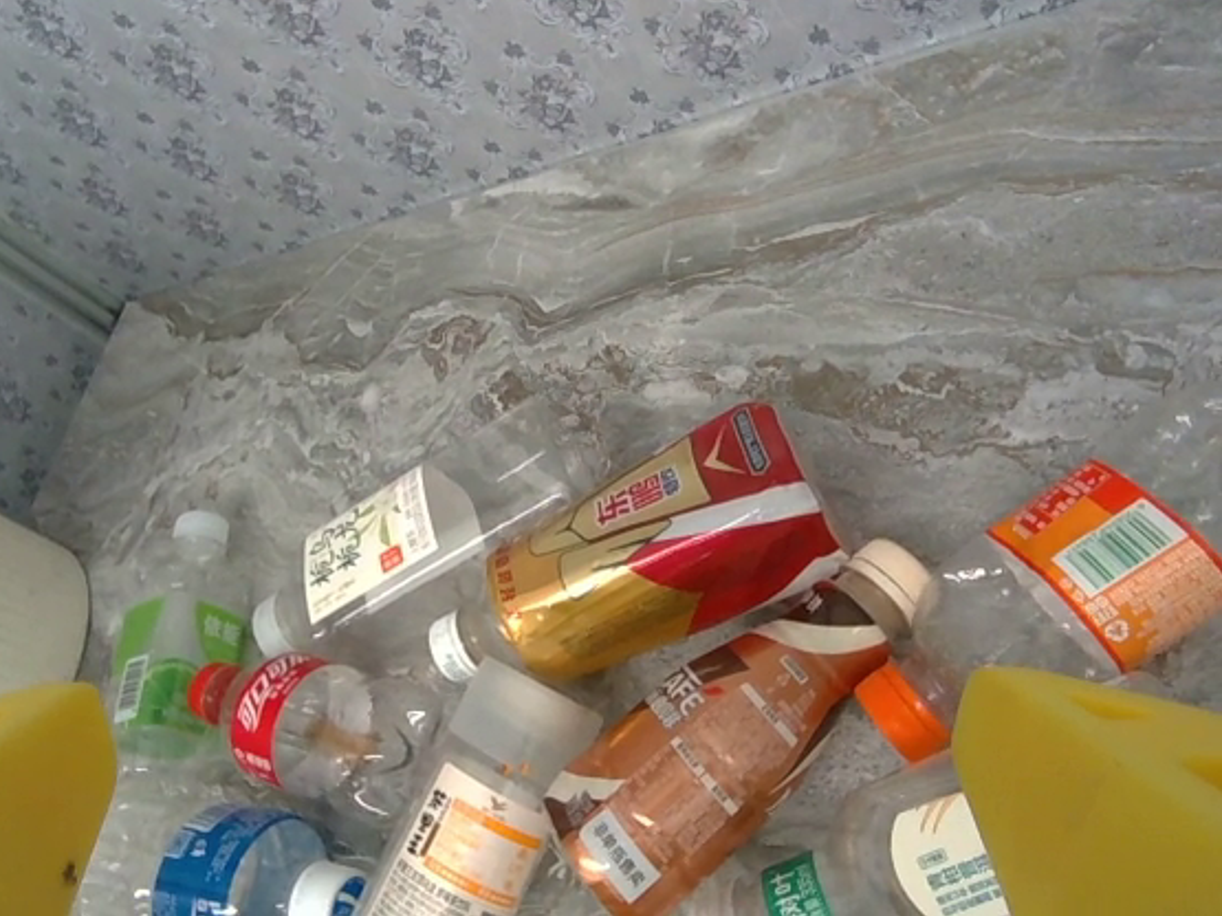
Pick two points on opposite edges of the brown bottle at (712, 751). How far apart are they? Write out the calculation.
Physical size ≈ 16.0 cm
Edges: (581, 875), (913, 562)
Apparent size = √((913 - 581)² + (875 - 562)²) = 456 px
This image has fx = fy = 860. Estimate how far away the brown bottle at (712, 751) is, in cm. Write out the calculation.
Distance from the camera = focal length · physical size / apparent size = 860 · 16.0 / 456 = 30.2 cm
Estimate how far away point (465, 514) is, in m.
0.431
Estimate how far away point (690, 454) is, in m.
0.350
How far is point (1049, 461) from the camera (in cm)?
33.5
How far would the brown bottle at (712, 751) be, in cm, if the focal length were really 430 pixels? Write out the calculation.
Distance from the camera = focal length · physical size / apparent size = 430 · 16.0 / 456 = 15.1 cm
